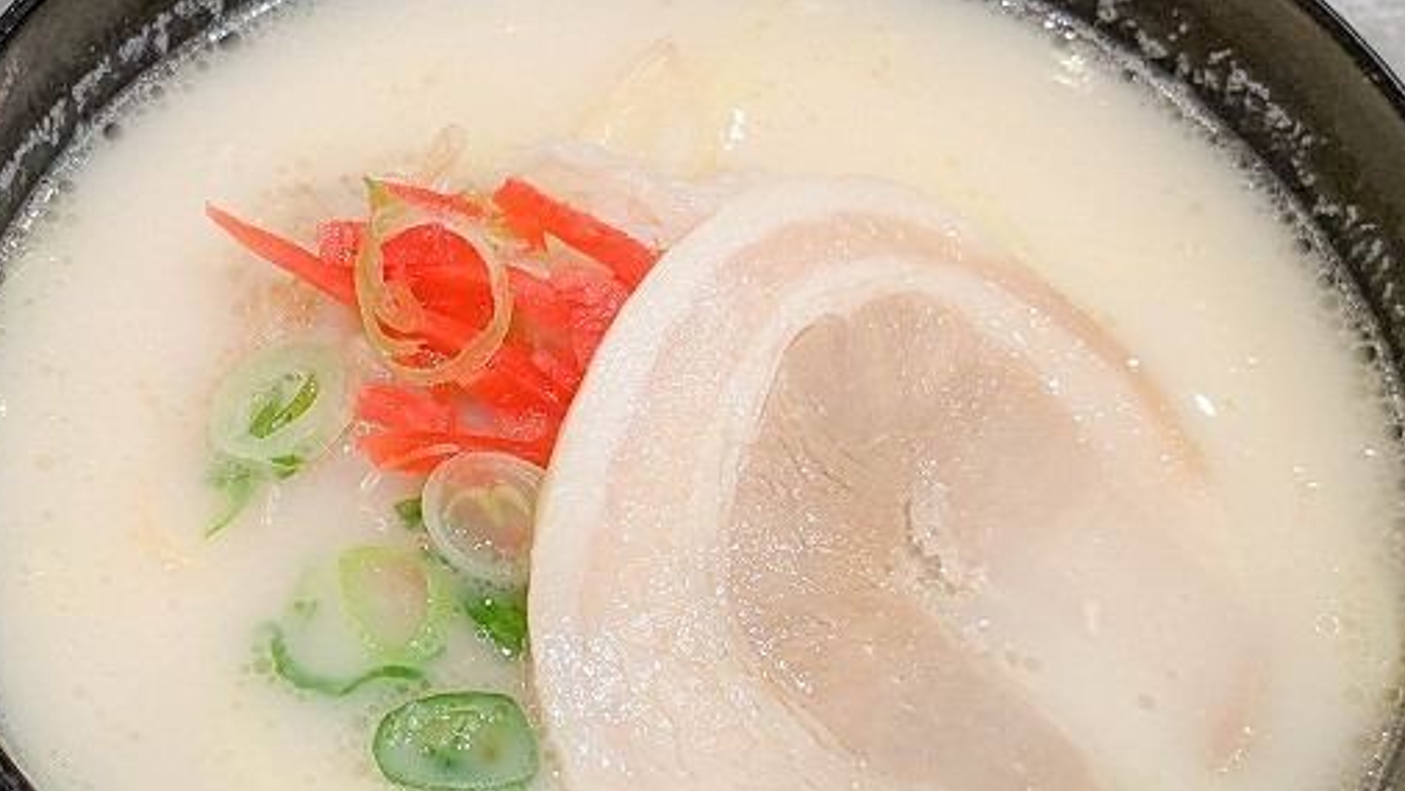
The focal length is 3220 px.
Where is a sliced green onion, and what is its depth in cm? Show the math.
Position in the image: (406, 306)
Edge pixels: (370, 181), (465, 378)
Size in the image = √((465 − 370)² + (378 − 181)²) = 219 px
Physical size ≈ 2.4 cm
Depth = focal length × physical size ÷ size in the image = 3220 × 2.4 ÷ 219 = 35.3 cm
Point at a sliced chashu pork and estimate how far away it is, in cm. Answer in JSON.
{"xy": [876, 573], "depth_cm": 34.5}
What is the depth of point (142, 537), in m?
0.359
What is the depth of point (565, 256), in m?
0.367
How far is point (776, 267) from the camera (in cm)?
36.0
